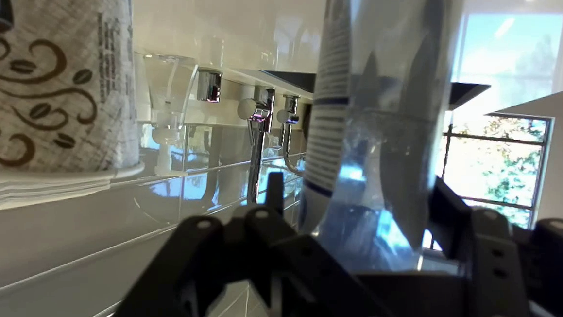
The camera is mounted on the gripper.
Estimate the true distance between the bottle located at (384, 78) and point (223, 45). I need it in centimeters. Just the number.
33.1
